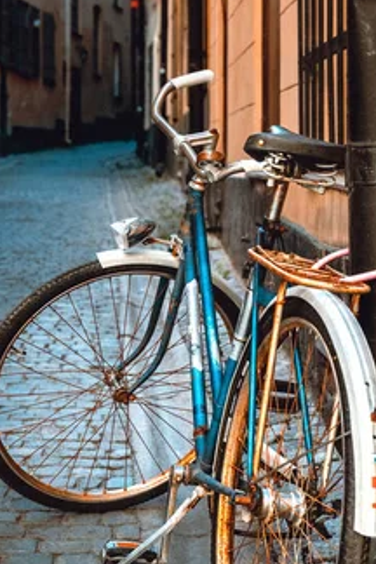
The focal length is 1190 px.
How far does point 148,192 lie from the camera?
1576cm

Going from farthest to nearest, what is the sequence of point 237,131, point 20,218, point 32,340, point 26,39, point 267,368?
1. point 26,39
2. point 20,218
3. point 237,131
4. point 32,340
5. point 267,368

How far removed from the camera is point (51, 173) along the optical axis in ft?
66.4

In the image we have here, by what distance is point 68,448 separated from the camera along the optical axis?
368cm

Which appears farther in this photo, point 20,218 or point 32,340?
point 20,218

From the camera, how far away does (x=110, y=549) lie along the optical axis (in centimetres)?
307

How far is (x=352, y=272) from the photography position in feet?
9.25

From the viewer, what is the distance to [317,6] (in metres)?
4.52

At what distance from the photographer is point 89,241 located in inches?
402

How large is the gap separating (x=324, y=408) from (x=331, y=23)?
2.11 metres

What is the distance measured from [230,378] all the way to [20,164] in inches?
818

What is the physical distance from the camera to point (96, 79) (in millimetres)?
35279

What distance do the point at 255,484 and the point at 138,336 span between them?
3.25ft

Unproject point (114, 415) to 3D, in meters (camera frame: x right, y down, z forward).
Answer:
(-0.22, 0.40, 3.60)

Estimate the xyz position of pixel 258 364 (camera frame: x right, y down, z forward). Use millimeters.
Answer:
(155, 181, 2633)

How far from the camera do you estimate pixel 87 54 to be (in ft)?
112

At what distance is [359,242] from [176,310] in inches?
28.6

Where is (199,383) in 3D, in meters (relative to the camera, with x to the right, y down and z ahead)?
(0.03, 0.25, 2.97)

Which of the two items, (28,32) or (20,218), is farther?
(28,32)

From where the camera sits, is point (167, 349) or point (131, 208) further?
point (131, 208)

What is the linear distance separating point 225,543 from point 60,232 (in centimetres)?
835

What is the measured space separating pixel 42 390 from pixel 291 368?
1178 mm

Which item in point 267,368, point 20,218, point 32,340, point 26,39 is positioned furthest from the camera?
point 26,39
